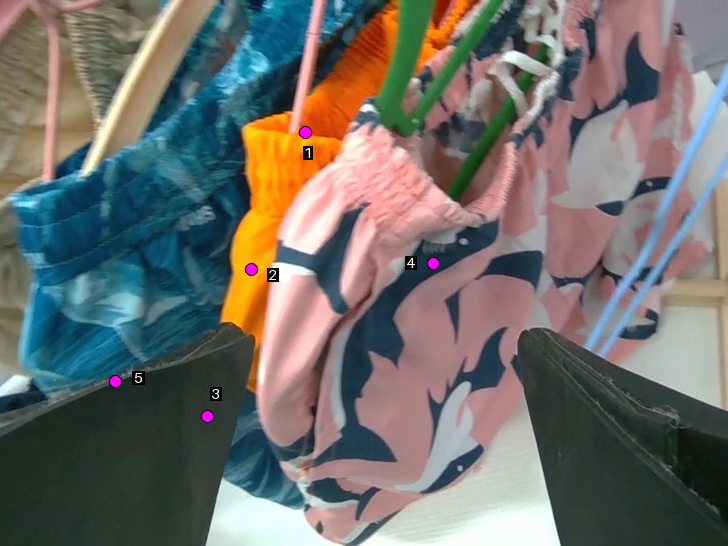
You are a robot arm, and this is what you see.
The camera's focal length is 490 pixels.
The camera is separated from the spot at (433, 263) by 23 cm.
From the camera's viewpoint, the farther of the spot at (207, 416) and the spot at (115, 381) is the spot at (207, 416).
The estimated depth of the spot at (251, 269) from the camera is 24 cm.
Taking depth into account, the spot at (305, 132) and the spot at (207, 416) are 17 cm apart.
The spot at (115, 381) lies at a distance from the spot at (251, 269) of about 14 cm.
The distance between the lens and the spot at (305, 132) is 25 cm.
